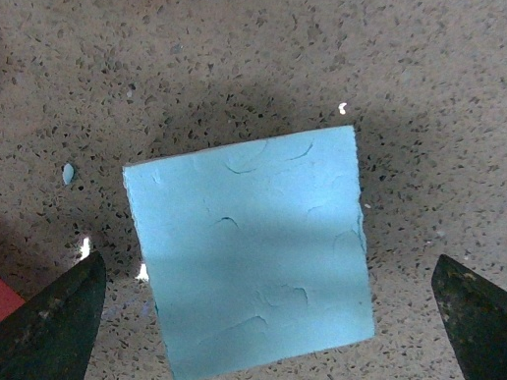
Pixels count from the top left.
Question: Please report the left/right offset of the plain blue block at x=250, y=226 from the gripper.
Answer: 0.005m to the left.

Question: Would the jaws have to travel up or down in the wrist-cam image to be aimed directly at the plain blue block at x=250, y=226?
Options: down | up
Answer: up

